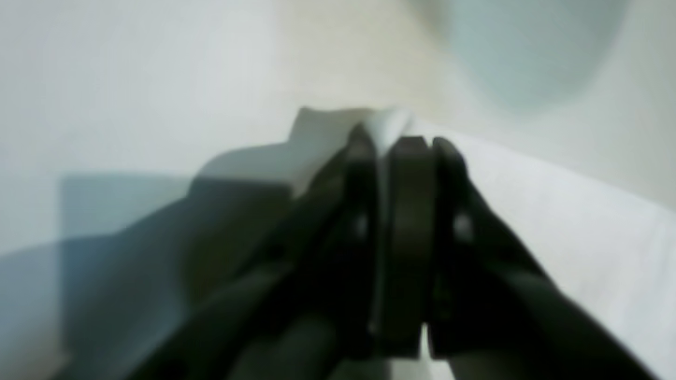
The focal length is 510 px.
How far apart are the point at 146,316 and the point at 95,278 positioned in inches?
0.46

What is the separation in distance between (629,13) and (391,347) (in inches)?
5.22

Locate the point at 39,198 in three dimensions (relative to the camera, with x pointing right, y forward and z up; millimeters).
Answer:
(-50, 93, -2)

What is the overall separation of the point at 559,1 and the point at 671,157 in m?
0.081

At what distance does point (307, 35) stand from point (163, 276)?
0.057 metres

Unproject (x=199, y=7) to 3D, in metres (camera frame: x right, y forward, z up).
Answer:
(-0.025, 0.099, 0.034)

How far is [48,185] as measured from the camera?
93mm

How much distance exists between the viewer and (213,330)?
0.069 m

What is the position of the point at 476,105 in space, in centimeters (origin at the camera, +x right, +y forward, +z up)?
(3.7, 13.1, 2.2)

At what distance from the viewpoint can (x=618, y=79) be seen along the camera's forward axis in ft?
0.508

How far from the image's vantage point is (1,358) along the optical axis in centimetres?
9.4

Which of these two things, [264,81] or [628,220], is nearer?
[264,81]

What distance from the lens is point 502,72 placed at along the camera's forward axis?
13.4cm

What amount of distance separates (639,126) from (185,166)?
14.6cm

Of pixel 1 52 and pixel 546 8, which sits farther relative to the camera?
pixel 546 8

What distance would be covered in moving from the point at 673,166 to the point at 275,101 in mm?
154

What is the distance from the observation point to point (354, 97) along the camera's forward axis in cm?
11.6

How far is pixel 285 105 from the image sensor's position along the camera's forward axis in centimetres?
10.9

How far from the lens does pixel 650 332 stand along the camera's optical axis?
185 millimetres

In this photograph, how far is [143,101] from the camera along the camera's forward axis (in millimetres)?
97
